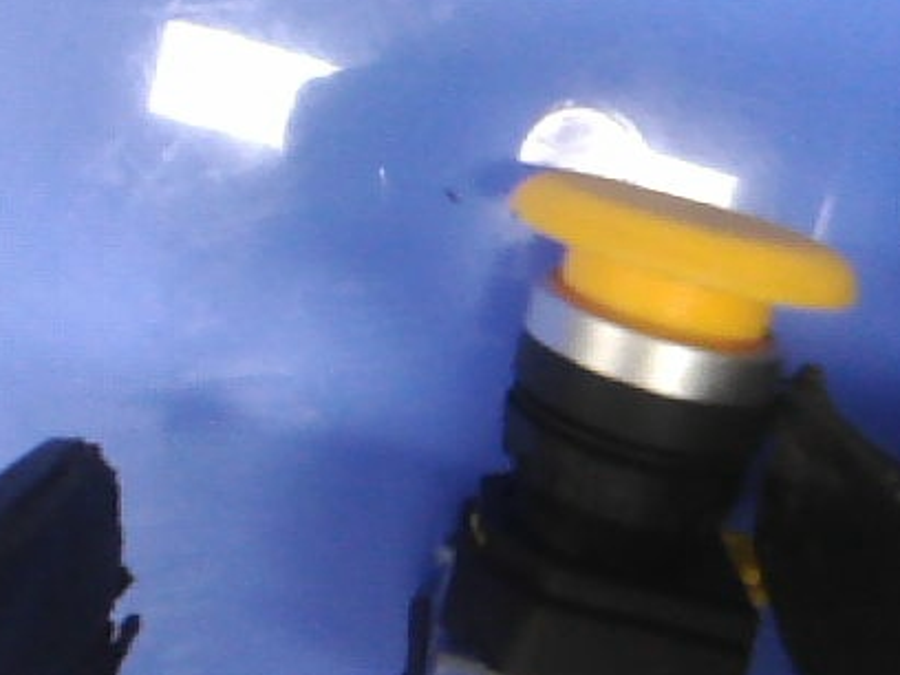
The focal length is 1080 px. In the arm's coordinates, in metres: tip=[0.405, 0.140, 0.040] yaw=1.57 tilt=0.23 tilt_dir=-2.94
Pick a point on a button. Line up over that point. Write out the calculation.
Button: pixel (627, 501)
Where the gripper would land: (438, 539)
Gap right in the picture ≈ 0.020 m
Gap up in the picture ≈ 0.009 m
Picture right, in the arm's axes = (cos(yaw), sin(yaw)) = (cos(1.57), sin(1.57)) = (0.001, 1.000)
Picture up, in the arm's axes = (-sin(yaw), cos(yaw)) = (-1.000, 0.001)
Move = gap right * picture right + gap up * picture up = 0.020 * (0.001, 1.000) + 0.009 * (-1.000, 0.001) = (-0.009, 0.020) m
New position = tip + move = (0.405, 0.140) + (-0.009, 0.020) = (0.396, 0.160) m
Length of the move = sqrt((-0.009)^2 + 0.020^2) = 0.022 m
Lined up before the move (within 0.02 m)? 0.022 >= 0.02, so no
